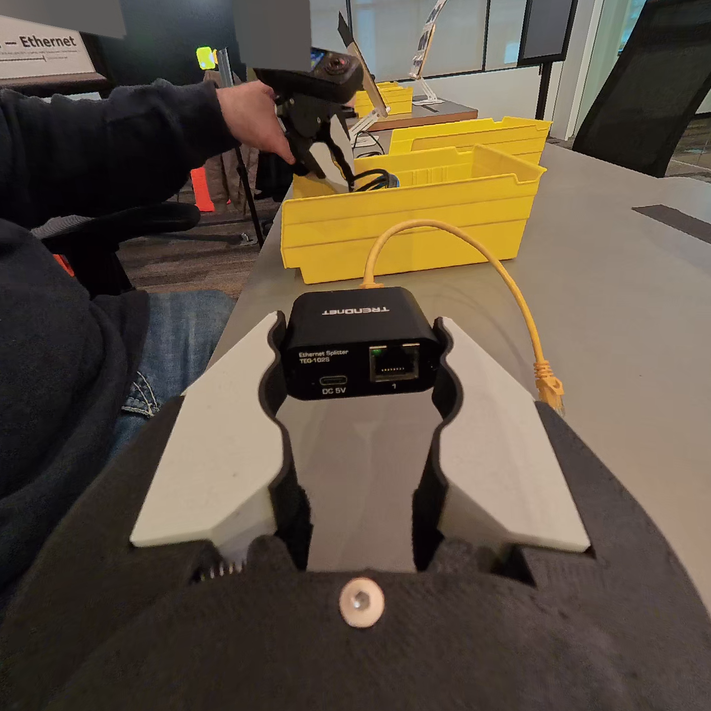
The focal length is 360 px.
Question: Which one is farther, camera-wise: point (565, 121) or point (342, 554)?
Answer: point (565, 121)

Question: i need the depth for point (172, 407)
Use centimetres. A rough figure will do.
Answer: approx. 9 cm

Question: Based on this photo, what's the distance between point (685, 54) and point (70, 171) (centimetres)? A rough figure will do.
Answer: approx. 145 cm

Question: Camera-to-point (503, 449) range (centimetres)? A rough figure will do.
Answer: approx. 8 cm

